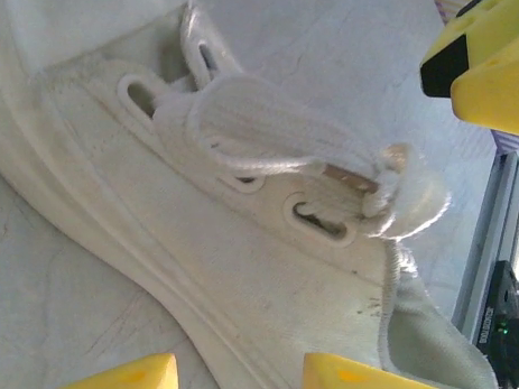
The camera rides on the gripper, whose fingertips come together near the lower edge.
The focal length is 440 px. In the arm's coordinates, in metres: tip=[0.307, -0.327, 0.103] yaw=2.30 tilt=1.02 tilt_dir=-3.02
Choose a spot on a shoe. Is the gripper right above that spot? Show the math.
Shoe: at (247, 209)
Where the gripper would land: (74, 370)
Error right in the image ≈ 0.026 m
Error up in the image ≈ 0.050 m
Image right, in the arm's axes = (cos(yaw), sin(yaw)) = (cos(2.30), sin(2.30)) = (-0.666, 0.746)
Image up, in the arm's axes = (-sin(yaw), cos(yaw)) = (-0.746, -0.666)
Move = error right · image right + error up · image up = 0.026 · (-0.666, 0.746) + 0.050 · (-0.746, -0.666) = (-0.055, -0.014) m
Target = tip + move = (0.307, -0.327) + (-0.055, -0.014) = (0.252, -0.341) m
Distance to move = √((-0.055)² + (-0.014)²) = 0.057 m
Lined up (within 0.02 m)? 0.057 ≥ 0.02, so no
